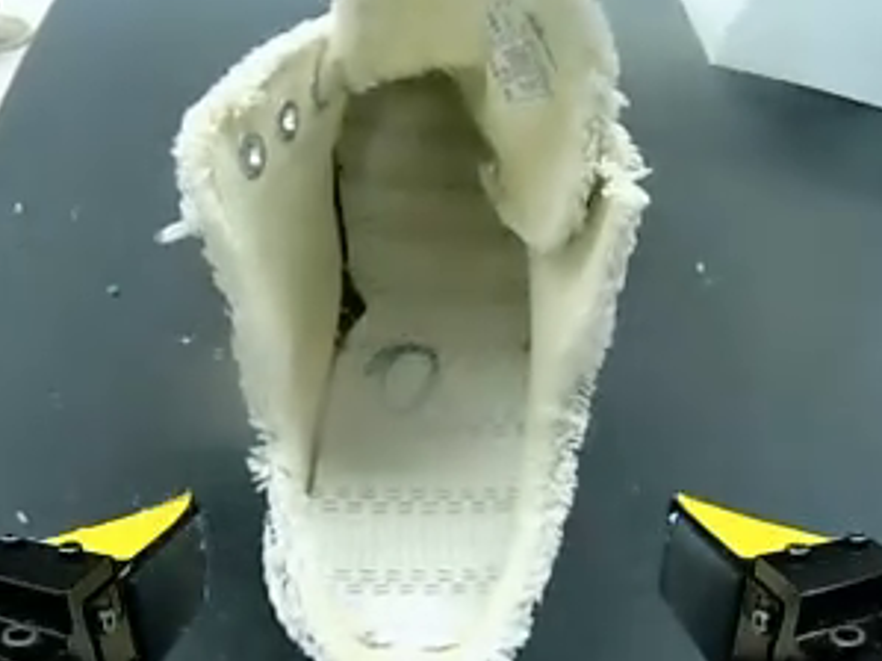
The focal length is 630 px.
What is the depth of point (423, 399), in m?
0.192
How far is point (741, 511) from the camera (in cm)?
19.8
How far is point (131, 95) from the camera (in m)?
0.244
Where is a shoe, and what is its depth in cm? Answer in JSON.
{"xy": [423, 334], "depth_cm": 20.2}
